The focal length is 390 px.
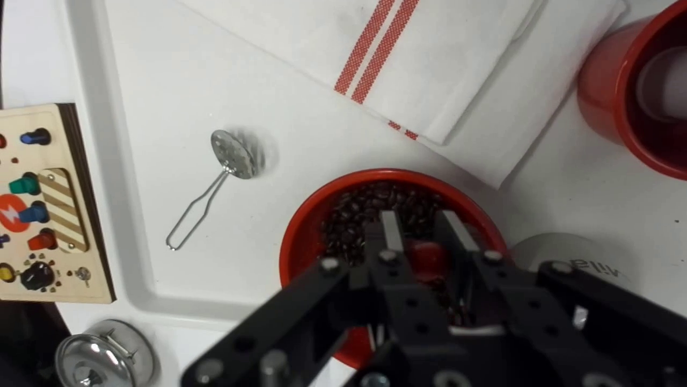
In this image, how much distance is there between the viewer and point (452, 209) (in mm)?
246

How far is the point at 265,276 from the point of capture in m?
0.37

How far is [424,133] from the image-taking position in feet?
0.95

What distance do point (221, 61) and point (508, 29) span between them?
0.22 meters

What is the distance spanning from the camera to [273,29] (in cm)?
29.4

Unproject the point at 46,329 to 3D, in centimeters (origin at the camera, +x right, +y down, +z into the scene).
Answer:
(-103.9, 47.9, 138.4)

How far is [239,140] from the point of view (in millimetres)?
336

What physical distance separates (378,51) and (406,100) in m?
0.04

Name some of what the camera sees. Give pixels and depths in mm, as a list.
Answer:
- red handle (428, 260): 151 mm

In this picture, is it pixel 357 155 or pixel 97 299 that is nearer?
pixel 357 155

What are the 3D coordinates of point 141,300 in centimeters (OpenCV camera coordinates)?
(-20.2, 10.8, 39.6)

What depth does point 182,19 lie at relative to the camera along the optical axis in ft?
1.04

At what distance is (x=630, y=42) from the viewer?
0.20 meters

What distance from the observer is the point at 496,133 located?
27.7 cm

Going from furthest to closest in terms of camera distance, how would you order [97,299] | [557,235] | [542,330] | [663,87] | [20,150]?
1. [97,299]
2. [20,150]
3. [557,235]
4. [663,87]
5. [542,330]

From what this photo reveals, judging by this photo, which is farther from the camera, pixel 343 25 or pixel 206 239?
pixel 206 239

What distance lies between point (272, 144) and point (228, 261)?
0.409ft

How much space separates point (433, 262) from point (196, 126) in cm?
26.4
